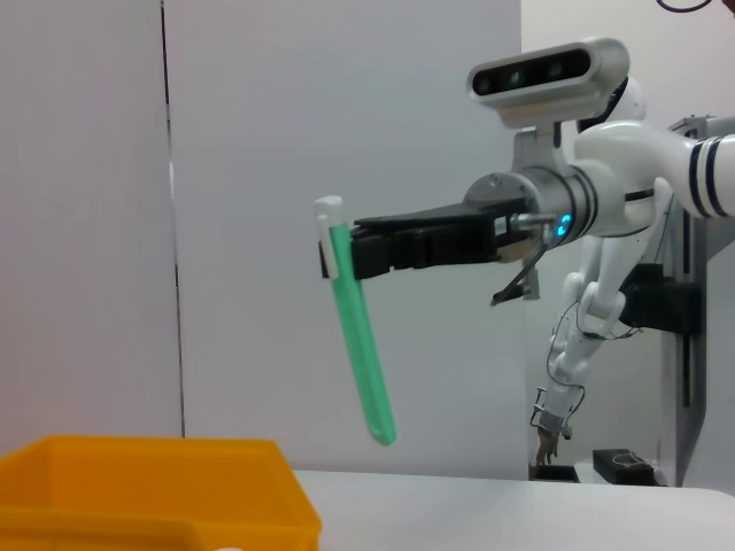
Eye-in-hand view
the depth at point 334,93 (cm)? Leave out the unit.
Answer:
78
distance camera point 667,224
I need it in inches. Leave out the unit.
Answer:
74
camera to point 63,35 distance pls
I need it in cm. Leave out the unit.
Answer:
64
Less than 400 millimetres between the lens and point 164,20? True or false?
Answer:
False
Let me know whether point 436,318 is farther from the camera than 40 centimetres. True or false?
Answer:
True
